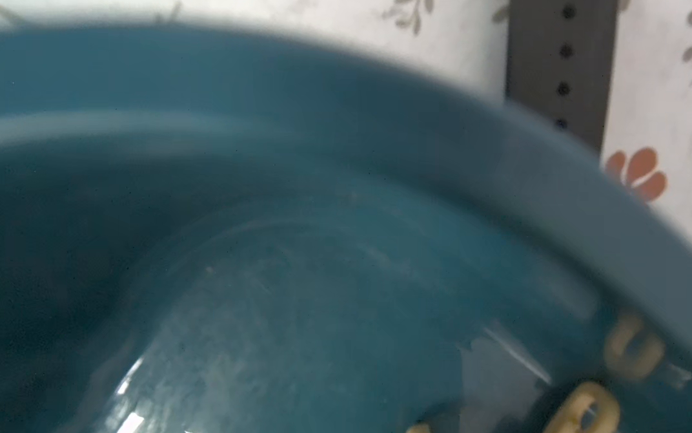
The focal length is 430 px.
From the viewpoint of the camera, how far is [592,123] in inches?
3.11

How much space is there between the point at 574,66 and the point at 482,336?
0.053 m

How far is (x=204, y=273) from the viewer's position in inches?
3.39

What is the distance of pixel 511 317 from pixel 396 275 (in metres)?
0.026

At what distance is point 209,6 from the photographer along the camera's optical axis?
0.089m

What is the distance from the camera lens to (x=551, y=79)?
79 mm

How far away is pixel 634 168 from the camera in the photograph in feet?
0.295

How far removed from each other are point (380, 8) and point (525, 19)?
0.091 ft

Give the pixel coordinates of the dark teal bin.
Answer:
(403, 85)

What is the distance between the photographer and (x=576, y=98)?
7.9 cm

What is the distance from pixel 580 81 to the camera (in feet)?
0.258

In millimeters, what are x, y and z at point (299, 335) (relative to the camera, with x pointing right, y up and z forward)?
(-9, -23, 89)

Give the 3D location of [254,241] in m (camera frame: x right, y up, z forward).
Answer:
(-0.017, -0.005, 0.085)

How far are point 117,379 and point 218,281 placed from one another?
0.086 ft

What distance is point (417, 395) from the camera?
0.090 metres
